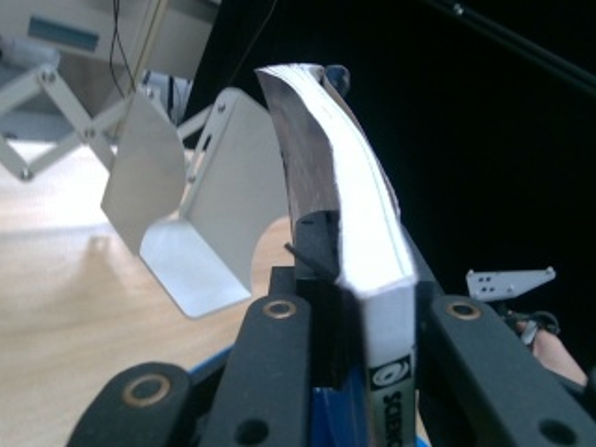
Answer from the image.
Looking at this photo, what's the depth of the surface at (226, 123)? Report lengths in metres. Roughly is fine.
0.44 m

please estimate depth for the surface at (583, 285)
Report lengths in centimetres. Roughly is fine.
101 cm

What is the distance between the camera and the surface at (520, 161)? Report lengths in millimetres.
1080 mm

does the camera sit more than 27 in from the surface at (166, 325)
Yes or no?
no

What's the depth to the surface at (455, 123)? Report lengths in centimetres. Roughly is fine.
119 cm

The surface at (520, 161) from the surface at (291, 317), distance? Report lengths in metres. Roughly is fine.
1.19 m

